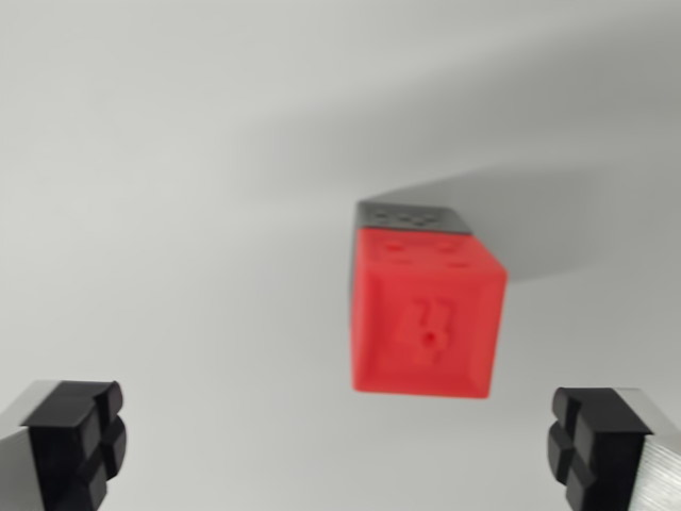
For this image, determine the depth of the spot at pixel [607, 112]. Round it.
About 11 inches.
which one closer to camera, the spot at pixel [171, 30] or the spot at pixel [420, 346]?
The spot at pixel [420, 346].
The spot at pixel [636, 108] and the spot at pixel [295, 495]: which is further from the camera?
The spot at pixel [295, 495].
